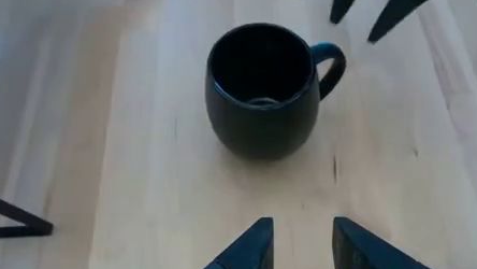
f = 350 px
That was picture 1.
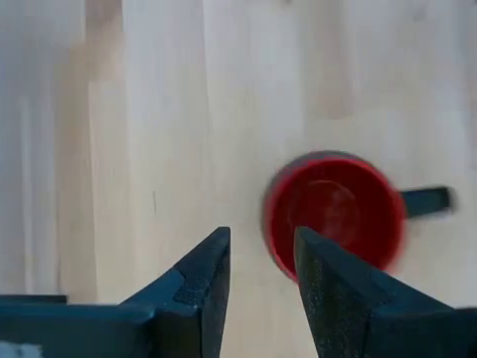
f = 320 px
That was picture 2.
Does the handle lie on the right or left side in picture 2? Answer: right
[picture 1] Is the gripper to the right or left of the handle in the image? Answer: left
